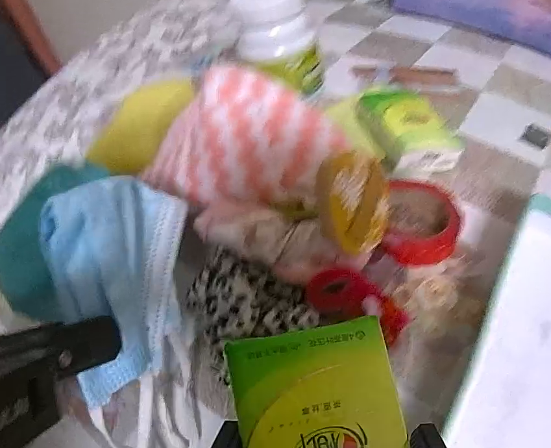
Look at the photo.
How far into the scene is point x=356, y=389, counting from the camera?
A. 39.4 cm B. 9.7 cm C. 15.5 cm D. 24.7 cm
B
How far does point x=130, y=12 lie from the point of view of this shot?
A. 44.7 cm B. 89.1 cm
B
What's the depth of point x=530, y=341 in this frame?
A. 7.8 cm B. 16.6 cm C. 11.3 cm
B
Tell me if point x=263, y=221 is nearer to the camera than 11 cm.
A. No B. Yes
A
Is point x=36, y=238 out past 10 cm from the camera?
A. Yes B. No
A
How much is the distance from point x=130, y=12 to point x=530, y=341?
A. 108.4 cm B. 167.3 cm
A
